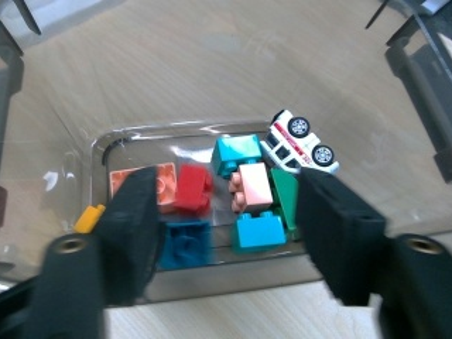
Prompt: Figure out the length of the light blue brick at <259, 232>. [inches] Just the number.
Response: 1.3

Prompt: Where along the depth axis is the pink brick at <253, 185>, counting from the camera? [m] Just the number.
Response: 0.222

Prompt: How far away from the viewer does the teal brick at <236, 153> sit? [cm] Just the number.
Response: 23.3

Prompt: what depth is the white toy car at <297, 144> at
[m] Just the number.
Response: 0.231

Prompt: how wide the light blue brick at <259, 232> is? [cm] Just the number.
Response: 2.1

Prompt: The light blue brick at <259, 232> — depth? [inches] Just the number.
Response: 8.1

